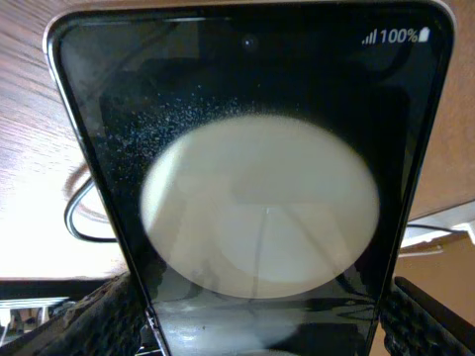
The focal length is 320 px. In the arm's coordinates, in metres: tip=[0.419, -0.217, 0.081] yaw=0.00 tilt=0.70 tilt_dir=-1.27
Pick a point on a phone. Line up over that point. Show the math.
Phone: pixel (252, 107)
Spot straight below the gripper: (266, 292)
Gap right in the image ~ 0.004 m
Gap up in the image ~ 0.049 m
Image right, in the arm's axes = (cos(yaw), sin(yaw)) = (cos(0.00), sin(0.00)) = (1.000, 0.000)
Image up, in the arm's axes = (-sin(yaw), cos(yaw)) = (0.000, 1.000)
Move = gap right * image right + gap up * image up = 0.004 * (1.000, 0.000) + 0.049 * (0.000, 1.000) = (0.004, 0.049) m
New position = tip + move = (0.419, -0.217) + (0.004, 0.049) = (0.423, -0.168) m
Length of the move = sqrt(0.004**2 + 0.049**2) = 0.049 m
Already lined up (within 0.02 m)? 0.049 >= 0.02, so no
